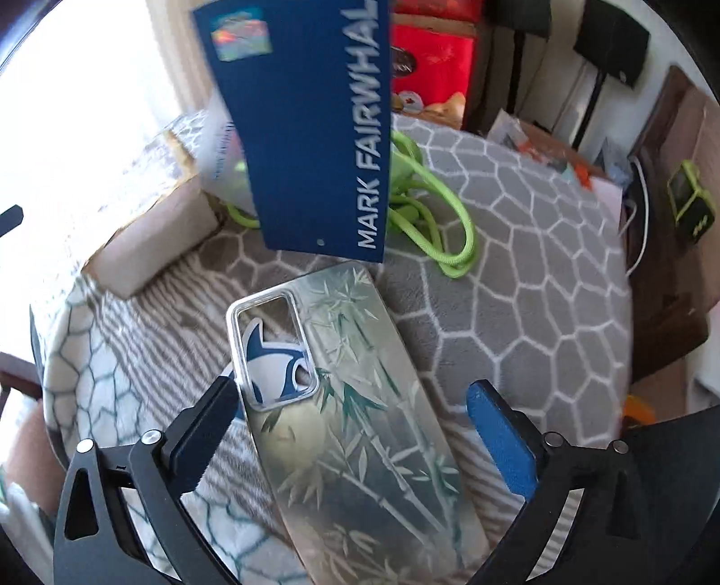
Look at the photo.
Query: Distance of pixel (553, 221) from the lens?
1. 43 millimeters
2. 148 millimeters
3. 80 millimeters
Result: 2. 148 millimeters
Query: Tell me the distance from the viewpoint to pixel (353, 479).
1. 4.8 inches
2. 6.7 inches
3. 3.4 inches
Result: 3. 3.4 inches
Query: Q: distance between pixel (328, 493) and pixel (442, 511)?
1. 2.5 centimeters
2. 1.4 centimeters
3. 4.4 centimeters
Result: 3. 4.4 centimeters
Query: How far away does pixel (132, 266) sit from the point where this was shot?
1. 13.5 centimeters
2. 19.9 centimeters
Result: 1. 13.5 centimeters
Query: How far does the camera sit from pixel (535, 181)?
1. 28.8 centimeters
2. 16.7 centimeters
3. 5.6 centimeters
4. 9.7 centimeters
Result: 2. 16.7 centimeters
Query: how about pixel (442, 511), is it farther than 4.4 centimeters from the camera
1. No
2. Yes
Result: 2. Yes
